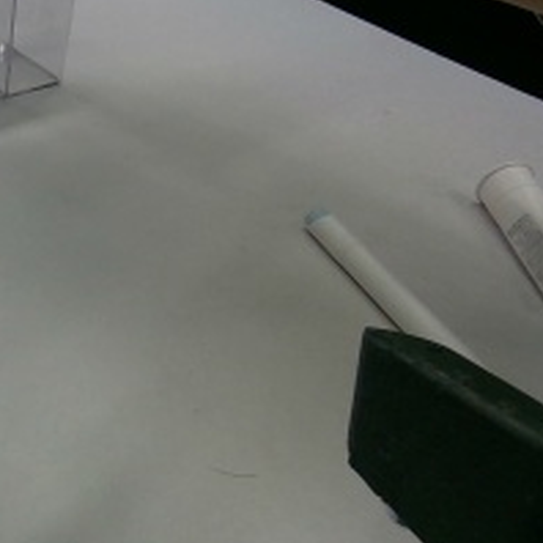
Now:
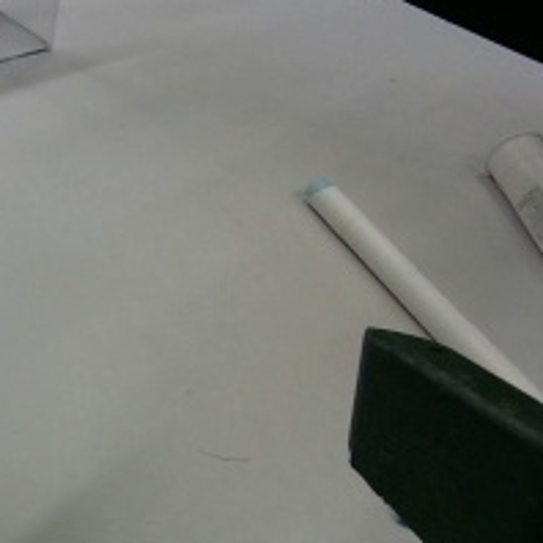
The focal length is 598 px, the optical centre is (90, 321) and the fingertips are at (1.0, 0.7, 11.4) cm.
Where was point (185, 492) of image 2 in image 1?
[192, 504]
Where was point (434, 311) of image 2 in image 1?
[429, 332]
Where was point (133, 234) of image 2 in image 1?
[138, 258]
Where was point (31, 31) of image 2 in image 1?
[42, 66]
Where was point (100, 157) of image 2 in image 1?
[108, 186]
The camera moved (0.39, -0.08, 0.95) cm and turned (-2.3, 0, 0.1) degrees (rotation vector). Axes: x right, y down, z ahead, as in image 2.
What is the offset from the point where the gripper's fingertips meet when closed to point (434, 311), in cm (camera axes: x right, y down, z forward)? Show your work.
Match in image 1: (429, 332)
Lens distortion: small
Corrected for the turn = (429, 332) rotated by (2.3, 0, -0.1) degrees = (429, 307)
Parallax in x = 429 - 434 = -5 px, too small to triangulate
Estimated depth ≈ 21.3 cm
Right of the camera ≈ 12.4 cm
Down from the camera ≈ -0.4 cm
From the fingertips = (right, down, depth) - fingertips = (12.4, -0.4, 21.3) - (1.0, 0.7, 11.4) = (11.4, -1.1, 9.9) cm
Between the fingers? no
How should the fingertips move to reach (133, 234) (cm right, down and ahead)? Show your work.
Match in image 1: (138, 258)
Lens distortion: small
Corrected for the turn = (138, 258) rotated by (2.3, 0, -0.1) degrees = (138, 234)
Parallax in x = 138 - 133 = 5 px, too small to triangulate
Estimated depth ≈ 22.8 cm
Right of the camera = (x - centre x) × depth / focal length = (133 - 90) × 22.8 / 598 = 1.6 cm
Down from the camera = (y - centre y) × depth / focal length = (234 - 321) × 22.8 / 598 = -3.3 cm
From the fingertips = (right, down, depth) - fingertips = (1.6, -3.3, 22.8) - (1.0, 0.7, 11.4) = (0.6, -4.0, 11.4) cm
Between the fingers? no
